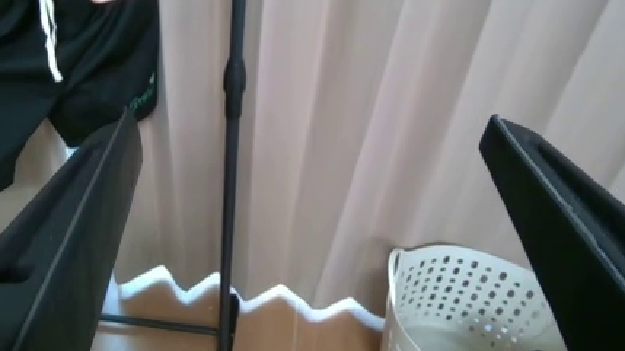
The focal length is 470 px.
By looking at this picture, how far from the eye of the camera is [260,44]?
2.718 feet

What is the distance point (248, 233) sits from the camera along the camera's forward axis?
3.745 feet

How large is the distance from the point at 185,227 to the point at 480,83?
0.75 metres

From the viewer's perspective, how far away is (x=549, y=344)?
3.610 ft

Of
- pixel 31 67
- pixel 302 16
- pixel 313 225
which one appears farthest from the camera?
pixel 313 225

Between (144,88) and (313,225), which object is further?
(313,225)

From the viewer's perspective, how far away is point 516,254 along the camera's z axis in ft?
3.81

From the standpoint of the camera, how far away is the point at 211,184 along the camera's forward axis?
1.11m

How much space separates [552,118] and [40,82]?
2.994 ft

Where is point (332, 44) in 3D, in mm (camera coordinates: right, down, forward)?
(36, -245, 867)

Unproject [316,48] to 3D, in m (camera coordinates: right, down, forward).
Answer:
(0.006, -0.239, 0.873)

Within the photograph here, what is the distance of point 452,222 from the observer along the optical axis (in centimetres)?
110.7

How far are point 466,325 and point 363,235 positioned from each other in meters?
0.36

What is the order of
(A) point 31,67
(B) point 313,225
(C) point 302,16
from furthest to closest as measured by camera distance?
(B) point 313,225 > (C) point 302,16 > (A) point 31,67

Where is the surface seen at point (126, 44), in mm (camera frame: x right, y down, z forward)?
(-323, -227, 775)

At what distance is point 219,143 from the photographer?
1.04 meters

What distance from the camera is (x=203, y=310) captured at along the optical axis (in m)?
1.29

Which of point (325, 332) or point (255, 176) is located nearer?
point (255, 176)

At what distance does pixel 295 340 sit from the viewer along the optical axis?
1.26 meters

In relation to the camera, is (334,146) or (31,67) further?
(334,146)

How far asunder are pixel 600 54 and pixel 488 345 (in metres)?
0.74

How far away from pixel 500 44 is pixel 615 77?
22.3 centimetres

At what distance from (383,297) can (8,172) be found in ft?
3.08
